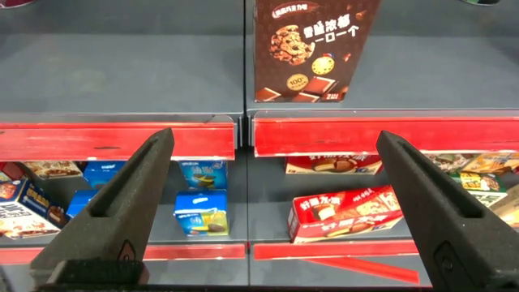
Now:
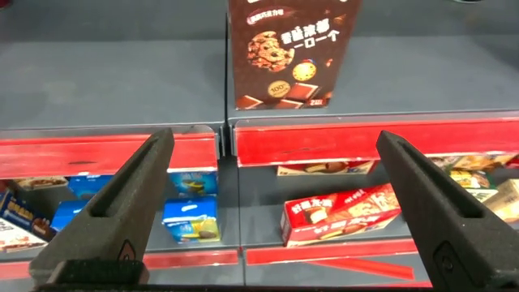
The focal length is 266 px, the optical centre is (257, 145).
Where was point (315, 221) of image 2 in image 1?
[323, 218]
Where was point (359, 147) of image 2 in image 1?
[373, 141]
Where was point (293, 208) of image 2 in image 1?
[302, 205]
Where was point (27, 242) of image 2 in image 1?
[42, 229]
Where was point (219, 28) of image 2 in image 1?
[237, 25]
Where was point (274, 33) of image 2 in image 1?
[297, 27]
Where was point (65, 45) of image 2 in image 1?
[90, 37]
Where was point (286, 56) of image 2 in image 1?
[307, 50]
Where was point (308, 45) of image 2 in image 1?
[328, 39]
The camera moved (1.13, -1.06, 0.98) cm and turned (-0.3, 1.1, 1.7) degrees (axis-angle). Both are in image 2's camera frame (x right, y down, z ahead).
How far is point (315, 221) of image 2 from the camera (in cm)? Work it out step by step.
Match in image 1: (323, 218)
Lens distortion: small
Corrected for the turn = (323, 218) rotated by (0.3, -1.1, -1.7) degrees = (320, 214)
Shift in y = 214 − 221 = -7 px, too small to triangulate
Depth by eye ≈ 50.3 cm
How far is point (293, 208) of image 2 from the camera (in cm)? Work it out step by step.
Match in image 1: (302, 205)
Lens distortion: small
Corrected for the turn = (302, 205) rotated by (0.3, -1.1, -1.7) degrees = (298, 202)
Shift in y = 202 − 208 = -6 px, too small to triangulate
Depth by eye ≈ 51.9 cm
